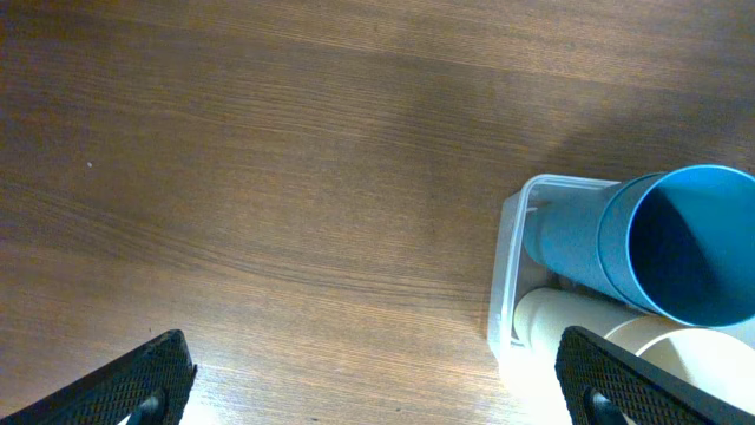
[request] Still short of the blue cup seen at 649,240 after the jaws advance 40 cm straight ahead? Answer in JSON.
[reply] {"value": false}
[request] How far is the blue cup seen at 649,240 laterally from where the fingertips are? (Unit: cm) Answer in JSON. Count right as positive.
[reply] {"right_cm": 21.3}
